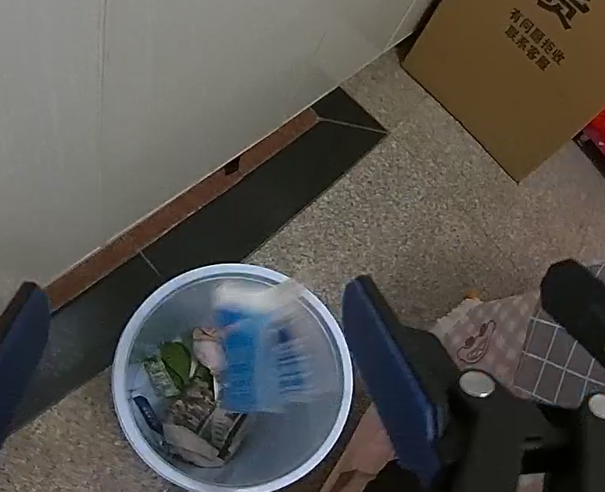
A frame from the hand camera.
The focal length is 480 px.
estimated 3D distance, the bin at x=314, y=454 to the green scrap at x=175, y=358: 28 centimeters
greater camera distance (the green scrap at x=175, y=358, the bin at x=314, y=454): The green scrap
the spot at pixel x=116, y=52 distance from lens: 32 centimeters
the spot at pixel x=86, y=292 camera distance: 69 centimeters
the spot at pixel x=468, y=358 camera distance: 58 centimeters
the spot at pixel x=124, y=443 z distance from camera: 62 centimeters
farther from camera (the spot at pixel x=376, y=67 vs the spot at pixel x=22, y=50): The spot at pixel x=376, y=67
